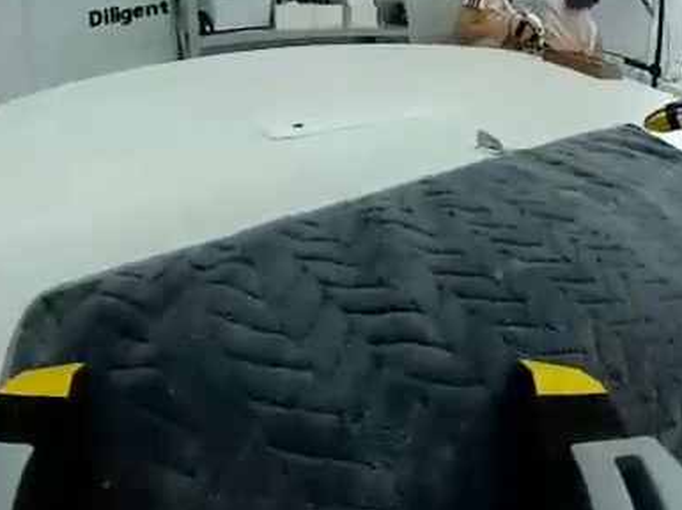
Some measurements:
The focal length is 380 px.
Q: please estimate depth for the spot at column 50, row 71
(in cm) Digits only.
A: 157.6
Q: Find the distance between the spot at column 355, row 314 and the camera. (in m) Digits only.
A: 0.147
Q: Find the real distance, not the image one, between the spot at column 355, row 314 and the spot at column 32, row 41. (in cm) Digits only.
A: 256.2
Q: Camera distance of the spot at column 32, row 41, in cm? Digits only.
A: 139.7
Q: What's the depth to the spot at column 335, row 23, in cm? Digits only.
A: 212.8
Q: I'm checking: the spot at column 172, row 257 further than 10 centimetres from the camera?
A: Yes.
